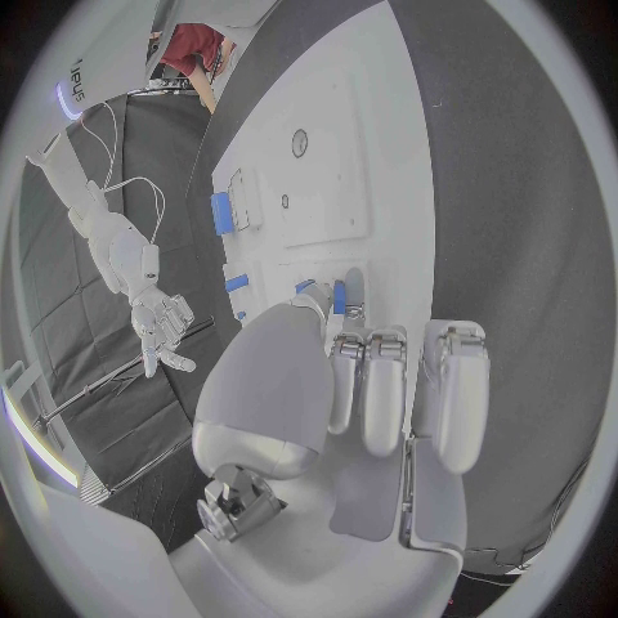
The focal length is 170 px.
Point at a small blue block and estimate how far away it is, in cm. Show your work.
Position in the image: (219, 202)
Endpoints: (219, 194), (225, 233)
Apparent span = √((225 - 219)² + (233 - 194)²) = 39 px
Real span ≈ 5.9 cm
Depth = focal length × real span / apparent span = 170 × 5.9 / 39 = 25.7 cm
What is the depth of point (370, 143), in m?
0.105
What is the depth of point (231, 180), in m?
0.218
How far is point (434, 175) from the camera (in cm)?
8.8
